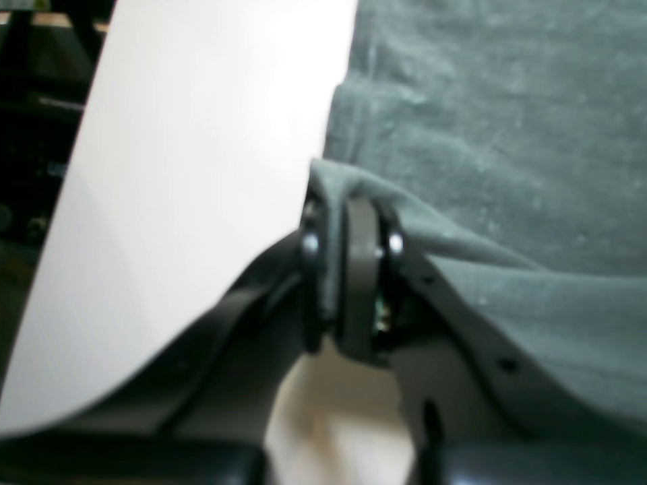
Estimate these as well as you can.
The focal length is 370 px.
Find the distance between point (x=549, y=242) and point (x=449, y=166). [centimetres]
about 6.3 cm

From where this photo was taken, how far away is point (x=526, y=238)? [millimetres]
about 178 mm

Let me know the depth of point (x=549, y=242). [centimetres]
about 17.5 cm

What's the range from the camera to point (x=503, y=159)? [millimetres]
about 187 mm

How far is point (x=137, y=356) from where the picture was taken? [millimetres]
about 220 mm

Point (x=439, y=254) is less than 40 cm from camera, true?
yes

